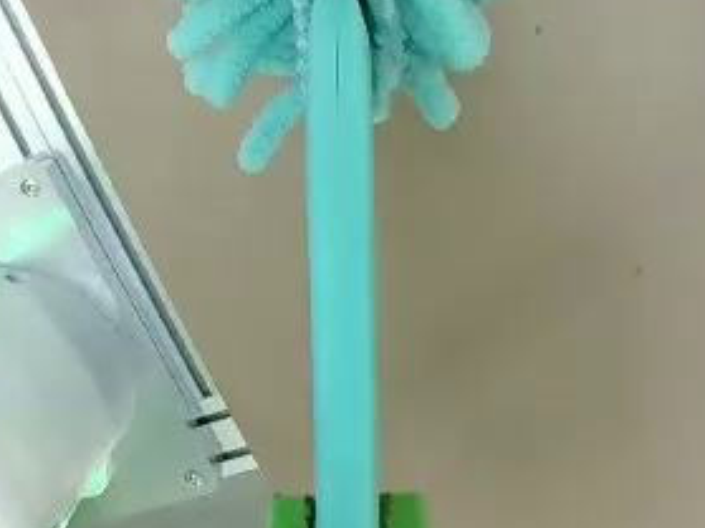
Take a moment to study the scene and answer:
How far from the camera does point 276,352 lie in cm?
37.3

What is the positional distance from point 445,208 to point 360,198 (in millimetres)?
216

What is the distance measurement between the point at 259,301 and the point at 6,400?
0.527ft

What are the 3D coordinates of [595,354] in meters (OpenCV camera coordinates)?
(0.100, 0.037, 0.364)

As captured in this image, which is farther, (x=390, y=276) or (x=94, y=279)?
(x=94, y=279)

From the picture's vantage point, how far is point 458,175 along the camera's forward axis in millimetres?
337

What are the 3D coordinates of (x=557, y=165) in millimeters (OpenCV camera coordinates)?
(77, -37, 333)

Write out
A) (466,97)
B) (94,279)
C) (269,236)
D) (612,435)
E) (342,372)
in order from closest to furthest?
(342,372) < (466,97) < (269,236) < (612,435) < (94,279)

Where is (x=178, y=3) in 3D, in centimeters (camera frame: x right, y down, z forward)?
(-6.2, -9.5, 31.7)

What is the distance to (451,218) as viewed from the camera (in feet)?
1.129

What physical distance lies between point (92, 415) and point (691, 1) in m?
0.379

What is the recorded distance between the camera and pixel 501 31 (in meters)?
0.314

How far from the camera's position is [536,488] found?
0.393 m

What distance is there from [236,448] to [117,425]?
0.079 m

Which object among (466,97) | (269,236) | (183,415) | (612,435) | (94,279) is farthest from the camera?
(183,415)

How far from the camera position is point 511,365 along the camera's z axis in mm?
368

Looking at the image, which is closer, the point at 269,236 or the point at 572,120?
the point at 572,120

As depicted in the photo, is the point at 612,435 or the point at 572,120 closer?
the point at 572,120

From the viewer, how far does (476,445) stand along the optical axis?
38.5 centimetres

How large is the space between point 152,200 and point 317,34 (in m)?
0.233

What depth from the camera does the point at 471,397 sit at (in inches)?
14.81

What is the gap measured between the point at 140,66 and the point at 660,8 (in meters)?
0.192

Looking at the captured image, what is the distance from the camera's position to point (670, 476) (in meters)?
0.386
